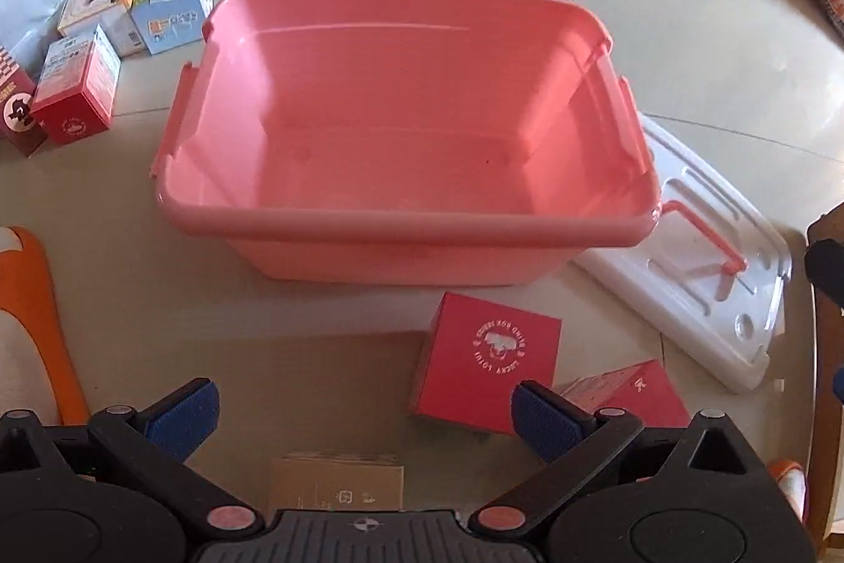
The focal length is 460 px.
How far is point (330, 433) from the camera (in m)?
0.34
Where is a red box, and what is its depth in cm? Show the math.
Position in the image: (482, 347)
Endpoints: (472, 427), (502, 305)
Size in the image = sqrt((502 - 472)**2 + (427 - 305)**2) = 126 px
Real size ~ 6.9 cm
Depth = focal length * real size / size in the image = 460 * 6.9 / 126 = 25.2 cm
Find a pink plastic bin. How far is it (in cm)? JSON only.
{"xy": [354, 131], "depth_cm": 41.4}
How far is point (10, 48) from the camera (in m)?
0.39
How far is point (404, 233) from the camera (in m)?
0.21
